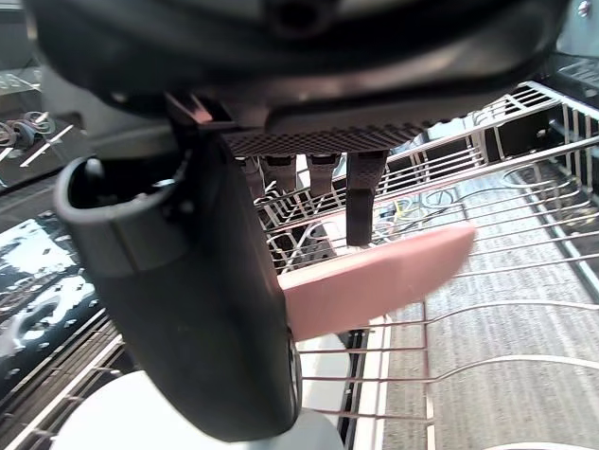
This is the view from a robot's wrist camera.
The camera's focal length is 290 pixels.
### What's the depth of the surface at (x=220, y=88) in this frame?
4.8 cm.

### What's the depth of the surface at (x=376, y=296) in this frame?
10.7 cm.

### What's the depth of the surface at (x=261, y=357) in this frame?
7.3 cm.

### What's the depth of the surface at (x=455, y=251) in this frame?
11.0 cm.

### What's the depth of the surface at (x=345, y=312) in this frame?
10.9 cm.

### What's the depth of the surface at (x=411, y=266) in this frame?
10.4 cm.

